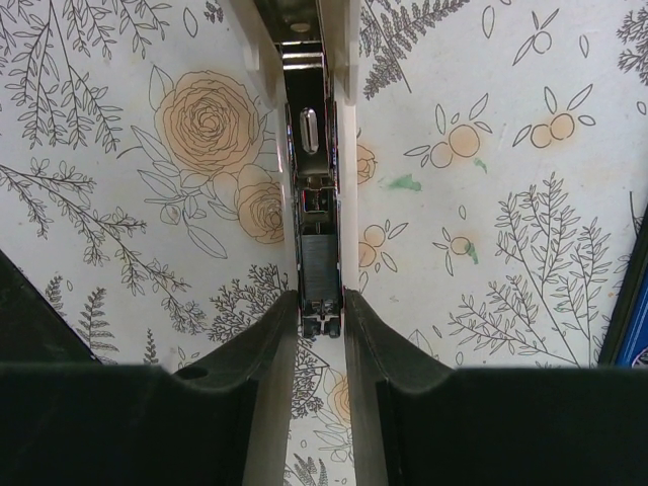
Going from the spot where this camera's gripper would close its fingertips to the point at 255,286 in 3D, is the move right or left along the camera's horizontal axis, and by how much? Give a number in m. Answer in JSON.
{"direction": "left", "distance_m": 0.029}

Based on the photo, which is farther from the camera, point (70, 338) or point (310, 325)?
point (70, 338)

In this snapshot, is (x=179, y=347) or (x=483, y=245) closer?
(x=483, y=245)

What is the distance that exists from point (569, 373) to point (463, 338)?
159mm

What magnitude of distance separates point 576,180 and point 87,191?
0.199 m

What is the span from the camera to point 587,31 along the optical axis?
0.138m

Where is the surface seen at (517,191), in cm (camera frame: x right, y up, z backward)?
(7.7, 2.2, -15.8)

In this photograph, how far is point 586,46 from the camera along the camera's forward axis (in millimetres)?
139

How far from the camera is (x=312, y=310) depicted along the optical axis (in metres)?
0.152

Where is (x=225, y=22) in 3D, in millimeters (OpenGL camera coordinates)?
(-35, 80, -141)

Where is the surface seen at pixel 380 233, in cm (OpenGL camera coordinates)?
(2.3, 0.6, -16.7)

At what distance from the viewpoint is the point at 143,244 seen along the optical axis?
0.172 m

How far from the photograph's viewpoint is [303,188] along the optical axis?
132mm

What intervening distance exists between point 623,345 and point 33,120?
26.4 centimetres

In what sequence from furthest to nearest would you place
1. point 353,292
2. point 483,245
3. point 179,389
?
point 483,245 > point 353,292 > point 179,389

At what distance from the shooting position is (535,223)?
0.163 m

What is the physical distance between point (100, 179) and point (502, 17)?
16.5 centimetres

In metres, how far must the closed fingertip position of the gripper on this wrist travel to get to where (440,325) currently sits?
0.065

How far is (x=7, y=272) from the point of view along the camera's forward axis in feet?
0.600

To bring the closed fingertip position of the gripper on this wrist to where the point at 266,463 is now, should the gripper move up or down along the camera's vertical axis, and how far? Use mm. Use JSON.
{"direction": "down", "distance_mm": 25}

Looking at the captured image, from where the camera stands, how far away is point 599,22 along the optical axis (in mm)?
137

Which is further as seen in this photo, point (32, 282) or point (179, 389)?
point (32, 282)

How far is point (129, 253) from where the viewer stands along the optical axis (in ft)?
0.572

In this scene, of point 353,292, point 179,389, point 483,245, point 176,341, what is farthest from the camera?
point 176,341

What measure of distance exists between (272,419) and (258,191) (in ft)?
0.319

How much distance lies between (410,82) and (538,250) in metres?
0.088

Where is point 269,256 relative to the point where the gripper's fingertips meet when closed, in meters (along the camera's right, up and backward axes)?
(-0.022, 0.015, -0.023)
